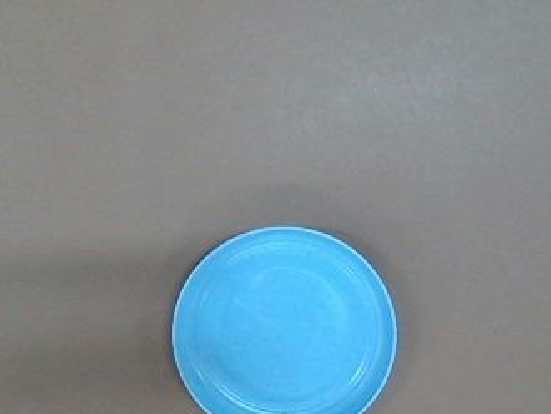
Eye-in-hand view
The point at (67, 55) — depth? Answer: Relative to the camera, the point at (67, 55) sits at a depth of 22.6 in.
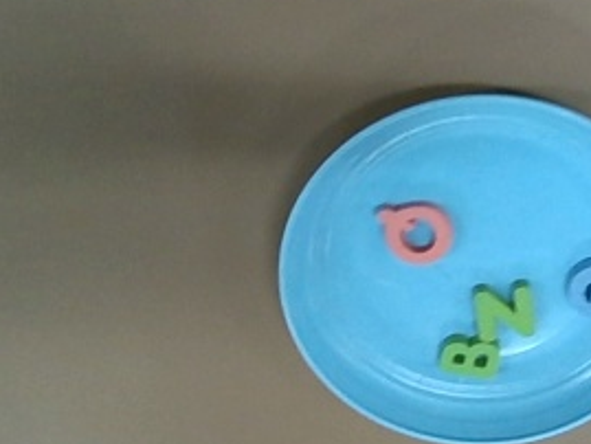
The point at (534, 434) — depth? Answer: Relative to the camera, the point at (534, 434) sits at a depth of 17.5 in.
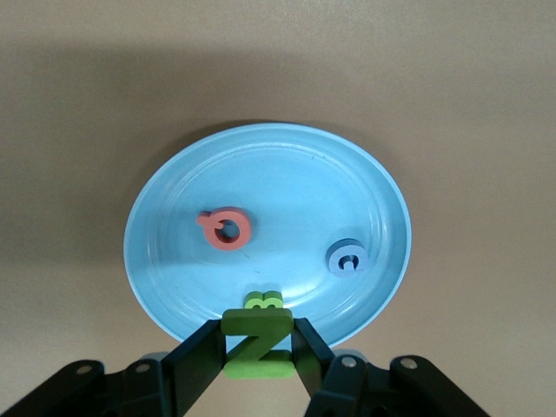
The point at (533, 274) — depth? Answer: Relative to the camera, the point at (533, 274) sits at a depth of 11.7 in.
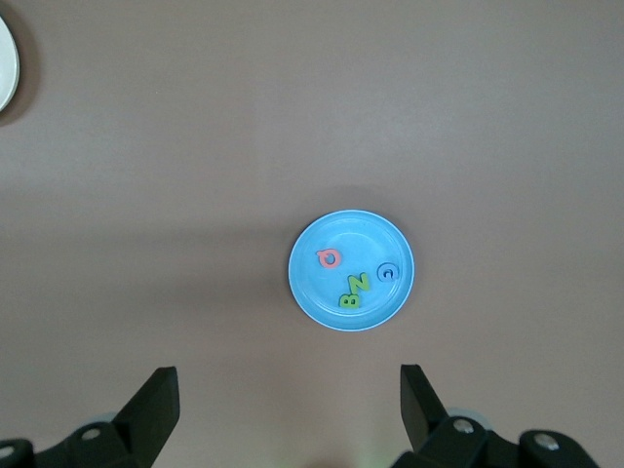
The point at (306, 179) — depth? Answer: Relative to the camera, the point at (306, 179) sits at a depth of 23.5 in.
